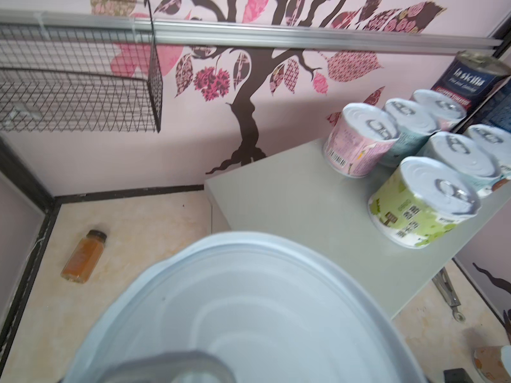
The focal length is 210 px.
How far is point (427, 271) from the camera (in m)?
0.226
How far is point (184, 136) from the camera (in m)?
0.591
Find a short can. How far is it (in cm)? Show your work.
Location: (446, 110)
Endpoints: (423, 89), (457, 123)
Span in pixels = sqrt((457 - 423)^2 + (123 - 89)^2) = 48 px
Real span ≈ 7.1 cm
Depth = focal length * real span / span in pixels = 210 * 7.1 / 48 = 31.1 cm
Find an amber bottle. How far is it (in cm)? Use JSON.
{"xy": [89, 249], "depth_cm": 49.9}
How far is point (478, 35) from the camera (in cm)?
54.5
